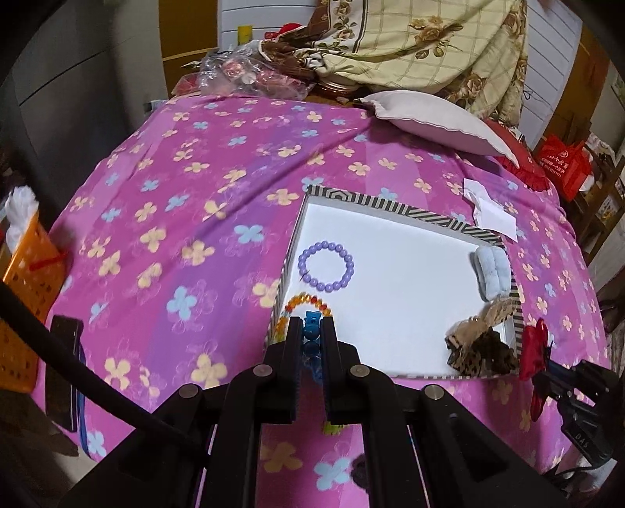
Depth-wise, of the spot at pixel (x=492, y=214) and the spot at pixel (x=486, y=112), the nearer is the spot at pixel (x=492, y=214).
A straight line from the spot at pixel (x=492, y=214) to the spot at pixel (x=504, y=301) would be twenty-two centimetres long.
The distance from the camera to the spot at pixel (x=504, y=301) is twenty-five centimetres.
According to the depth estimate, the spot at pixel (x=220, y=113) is fifty-one centimetres from the camera.
